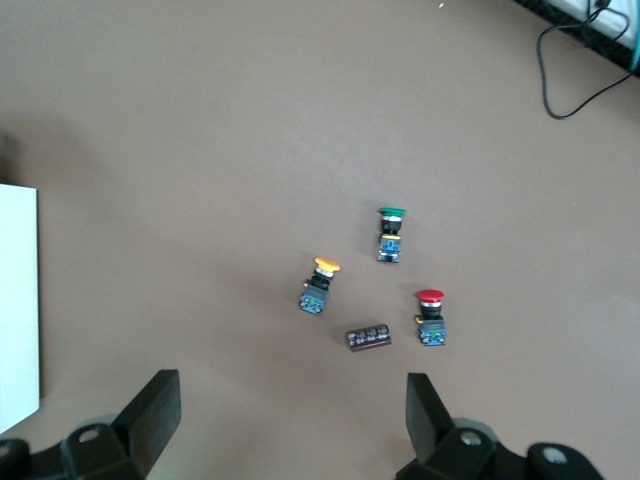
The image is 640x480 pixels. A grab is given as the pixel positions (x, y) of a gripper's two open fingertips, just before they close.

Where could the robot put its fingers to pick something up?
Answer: [[312, 255], [327, 312]]

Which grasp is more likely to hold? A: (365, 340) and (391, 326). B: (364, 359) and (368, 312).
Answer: B

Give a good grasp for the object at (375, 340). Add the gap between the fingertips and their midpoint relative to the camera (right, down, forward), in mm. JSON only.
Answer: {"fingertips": [[365, 320], [372, 350]], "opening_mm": 48, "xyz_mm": [70, 143, 590]}

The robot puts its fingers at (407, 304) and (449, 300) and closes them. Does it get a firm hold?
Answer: Yes

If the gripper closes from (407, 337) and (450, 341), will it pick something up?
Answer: Yes

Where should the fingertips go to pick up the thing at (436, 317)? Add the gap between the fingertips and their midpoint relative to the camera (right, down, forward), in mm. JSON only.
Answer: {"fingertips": [[408, 315], [447, 315]], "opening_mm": 59, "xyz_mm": [159, 112, 583]}

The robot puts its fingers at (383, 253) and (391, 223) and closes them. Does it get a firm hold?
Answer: No

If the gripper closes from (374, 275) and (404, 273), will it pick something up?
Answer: No

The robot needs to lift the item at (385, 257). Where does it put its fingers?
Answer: [[373, 233], [405, 235]]

